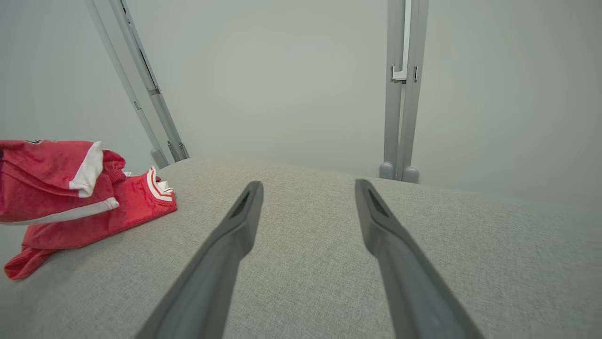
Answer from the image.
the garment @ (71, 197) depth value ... 12.1 inches.
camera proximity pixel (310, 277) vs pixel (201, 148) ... Pixel (310, 277).
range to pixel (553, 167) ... 19.0 inches.
